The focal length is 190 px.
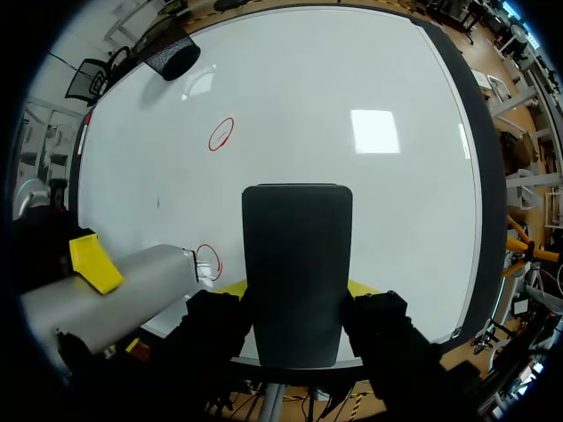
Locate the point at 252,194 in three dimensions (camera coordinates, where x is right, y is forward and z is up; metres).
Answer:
(-0.013, 0.081, 0.007)

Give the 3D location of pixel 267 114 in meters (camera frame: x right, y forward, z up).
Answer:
(-0.018, 0.194, 0.110)

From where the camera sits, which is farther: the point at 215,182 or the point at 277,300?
the point at 215,182

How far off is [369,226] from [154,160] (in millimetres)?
298

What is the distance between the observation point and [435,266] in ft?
0.533

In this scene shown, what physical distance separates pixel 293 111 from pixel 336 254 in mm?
169

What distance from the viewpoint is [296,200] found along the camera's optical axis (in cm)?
8.0

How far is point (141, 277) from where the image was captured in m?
0.101

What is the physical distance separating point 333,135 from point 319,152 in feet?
0.080

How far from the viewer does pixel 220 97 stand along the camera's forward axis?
20.4 cm

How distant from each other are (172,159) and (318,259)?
23.4 cm

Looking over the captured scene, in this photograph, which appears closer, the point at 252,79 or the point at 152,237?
the point at 252,79

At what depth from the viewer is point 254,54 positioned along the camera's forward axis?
0.195 meters

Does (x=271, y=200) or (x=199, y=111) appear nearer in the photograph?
(x=271, y=200)

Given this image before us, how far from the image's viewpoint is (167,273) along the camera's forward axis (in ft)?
0.425

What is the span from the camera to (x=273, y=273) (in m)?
0.084

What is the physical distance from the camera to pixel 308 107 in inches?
7.29

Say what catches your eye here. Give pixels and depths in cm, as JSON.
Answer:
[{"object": "red circle", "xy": [221, 132], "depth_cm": 20.4}]
